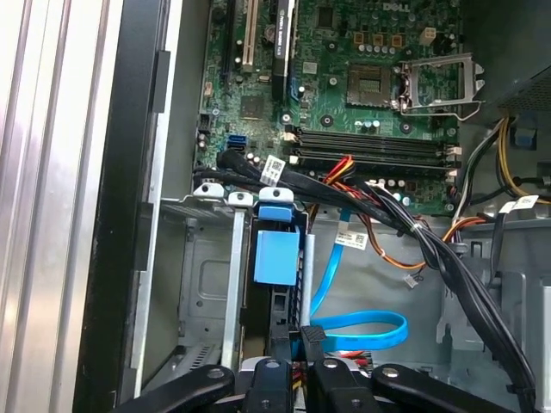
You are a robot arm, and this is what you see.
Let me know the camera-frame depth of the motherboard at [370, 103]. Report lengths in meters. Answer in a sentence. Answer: Relative to the camera, the motherboard at [370, 103] sits at a depth of 0.322 meters.
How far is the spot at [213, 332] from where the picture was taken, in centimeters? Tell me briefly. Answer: The spot at [213, 332] sits 31.8 centimeters from the camera.
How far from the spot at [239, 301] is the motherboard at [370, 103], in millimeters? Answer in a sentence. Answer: The vector from the motherboard at [370, 103] to the spot at [239, 301] has a length of 236 millimeters.
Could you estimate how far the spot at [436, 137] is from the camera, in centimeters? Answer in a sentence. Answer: The z-distance from the camera to the spot at [436, 137] is 32.3 centimeters.
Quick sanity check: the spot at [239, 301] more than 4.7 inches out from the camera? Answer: Yes.
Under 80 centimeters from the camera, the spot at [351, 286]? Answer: Yes.
